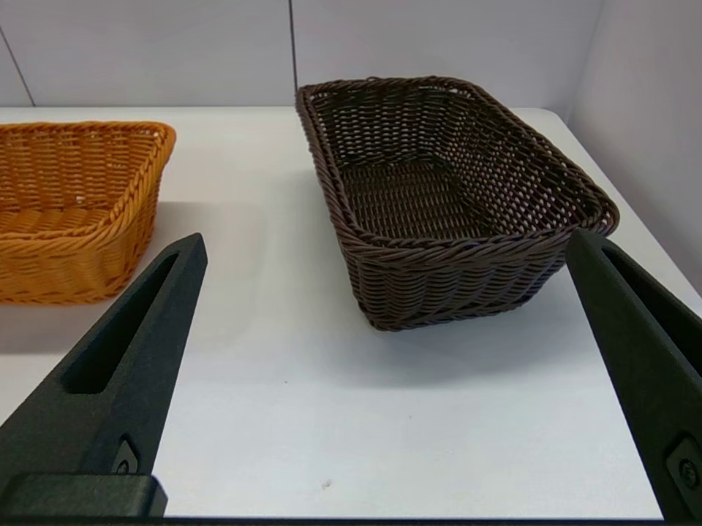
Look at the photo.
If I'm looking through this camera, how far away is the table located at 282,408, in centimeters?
Approximately 29.3 centimeters.
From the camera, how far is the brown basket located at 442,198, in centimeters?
47.8 centimeters.
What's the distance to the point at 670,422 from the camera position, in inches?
That's 3.2 inches.
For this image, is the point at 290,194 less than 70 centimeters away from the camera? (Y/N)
Y.
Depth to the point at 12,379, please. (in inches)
I'd estimate 12.2 inches.
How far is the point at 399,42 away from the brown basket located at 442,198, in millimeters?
Just about 264 millimeters.
